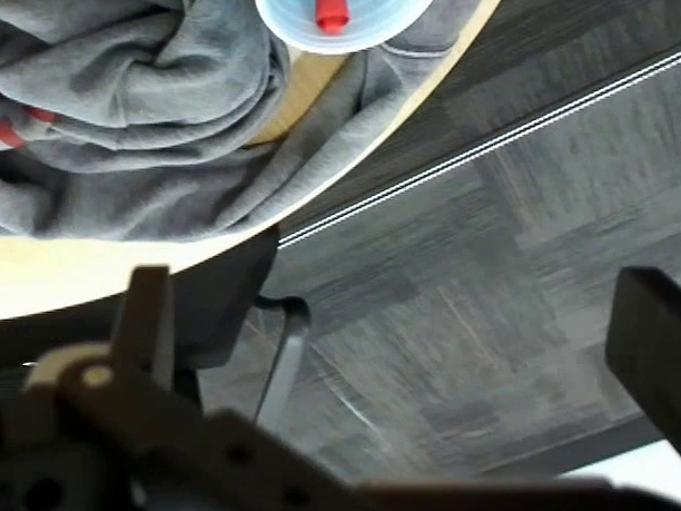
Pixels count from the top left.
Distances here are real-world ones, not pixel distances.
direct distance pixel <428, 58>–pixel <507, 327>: 201.2 centimeters.
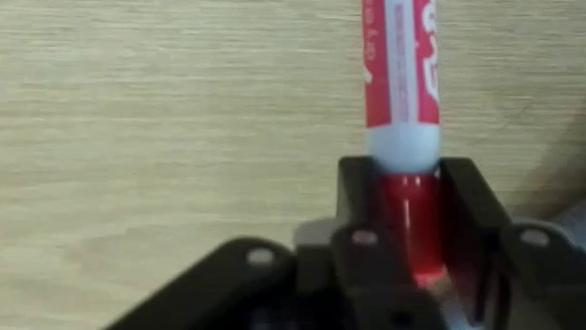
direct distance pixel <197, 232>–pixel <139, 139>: 4.8 centimeters.
